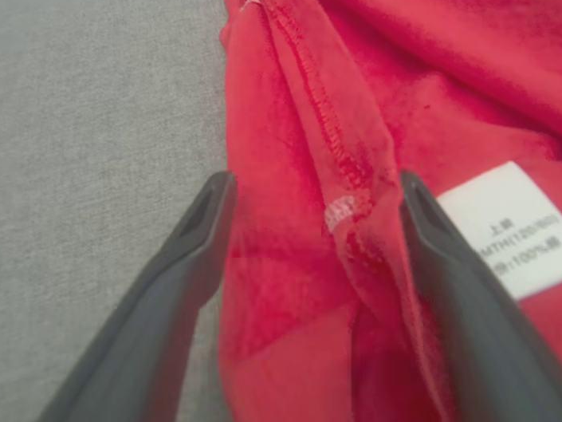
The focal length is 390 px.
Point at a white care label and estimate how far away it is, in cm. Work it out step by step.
Location: (516, 228)
Edge pixels: (477, 177), (557, 284)
Size in the image = sqrt((557 - 477)**2 + (284 - 177)**2) = 134 px
Physical size ~ 2.9 cm
Distance from the camera = focal length * physical size / size in the image = 390 * 2.9 / 134 = 8.4 cm
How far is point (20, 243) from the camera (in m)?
0.126
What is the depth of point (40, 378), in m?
0.104
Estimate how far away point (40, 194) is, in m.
0.136
